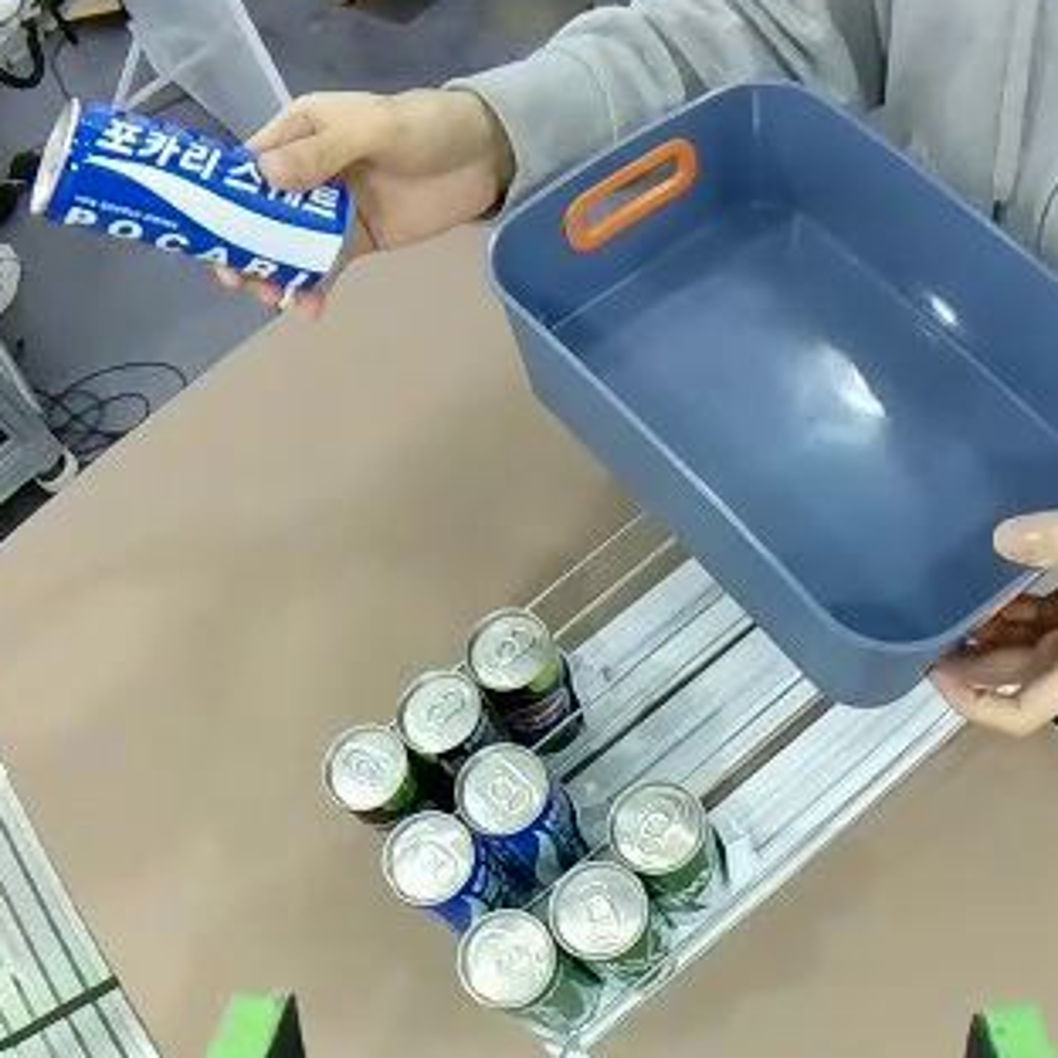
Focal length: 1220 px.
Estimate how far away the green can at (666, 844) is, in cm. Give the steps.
True size ~ 4.7 cm
Edge pixels: (636, 873), (703, 811)
Apparent size = sqrt((703 - 636)**2 + (873 - 811)**2) = 91 px
Distance from the camera = focal length * true size / apparent size = 1220 * 4.7 / 91 = 63.0 cm
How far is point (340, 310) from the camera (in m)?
0.99
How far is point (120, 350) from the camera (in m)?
2.23
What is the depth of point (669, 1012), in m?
0.73
